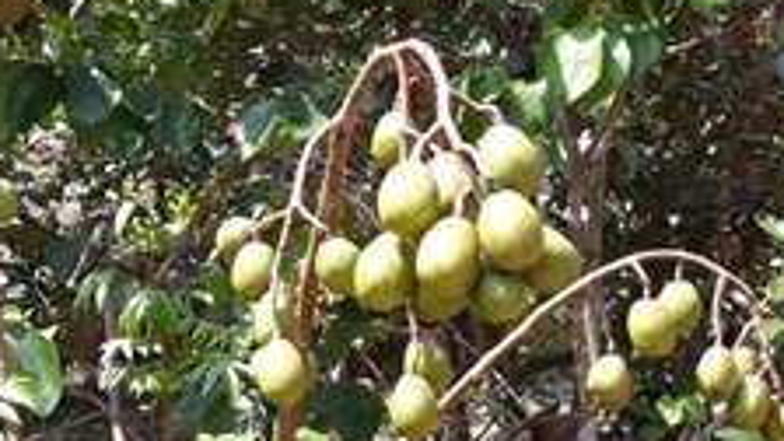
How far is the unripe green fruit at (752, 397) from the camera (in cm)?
105.8
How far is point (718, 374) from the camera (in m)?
1.04
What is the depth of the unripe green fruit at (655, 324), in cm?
106.0
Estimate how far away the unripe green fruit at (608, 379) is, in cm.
108.8
